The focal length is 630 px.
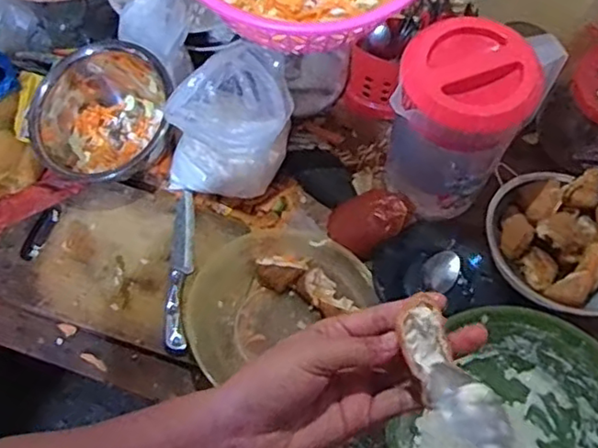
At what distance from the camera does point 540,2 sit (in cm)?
78.7

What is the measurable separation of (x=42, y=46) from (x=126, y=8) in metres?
0.15

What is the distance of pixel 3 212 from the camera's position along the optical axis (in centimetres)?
78.2

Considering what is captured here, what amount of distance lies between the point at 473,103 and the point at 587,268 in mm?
244

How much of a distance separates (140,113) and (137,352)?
31.6 centimetres

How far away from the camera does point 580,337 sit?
25.29 inches

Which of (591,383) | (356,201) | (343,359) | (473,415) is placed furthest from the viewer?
(356,201)

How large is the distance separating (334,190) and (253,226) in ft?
0.36

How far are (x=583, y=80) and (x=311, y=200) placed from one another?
339 mm

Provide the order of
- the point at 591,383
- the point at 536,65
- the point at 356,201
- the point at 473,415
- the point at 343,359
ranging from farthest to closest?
1. the point at 356,201
2. the point at 591,383
3. the point at 536,65
4. the point at 343,359
5. the point at 473,415

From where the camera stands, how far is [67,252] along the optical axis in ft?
2.44

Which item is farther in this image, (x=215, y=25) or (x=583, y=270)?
(x=215, y=25)

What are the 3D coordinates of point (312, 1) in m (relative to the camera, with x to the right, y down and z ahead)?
(0.013, -0.216, 0.617)

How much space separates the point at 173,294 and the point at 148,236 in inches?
3.49

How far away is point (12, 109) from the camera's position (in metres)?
0.79

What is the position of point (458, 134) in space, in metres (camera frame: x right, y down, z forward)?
(0.151, -0.085, 0.602)

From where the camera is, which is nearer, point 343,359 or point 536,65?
point 343,359

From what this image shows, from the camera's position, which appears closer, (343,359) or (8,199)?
(343,359)

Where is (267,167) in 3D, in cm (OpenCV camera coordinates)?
(-3.6, -6.5, 72.5)

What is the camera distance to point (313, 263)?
28.90 inches

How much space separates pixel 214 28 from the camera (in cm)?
82.0

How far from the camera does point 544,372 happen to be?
68.7cm

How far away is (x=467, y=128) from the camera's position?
58.0 cm
